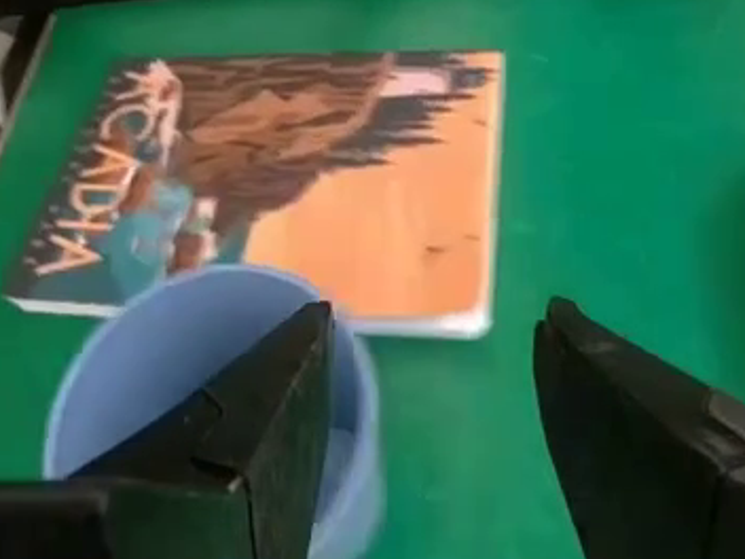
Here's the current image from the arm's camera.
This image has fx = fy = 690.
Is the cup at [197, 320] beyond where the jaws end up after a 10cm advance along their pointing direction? no
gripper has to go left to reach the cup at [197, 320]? yes
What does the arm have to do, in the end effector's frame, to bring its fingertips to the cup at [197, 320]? left: 6.0cm, down: 3.1cm and forward: 6.3cm
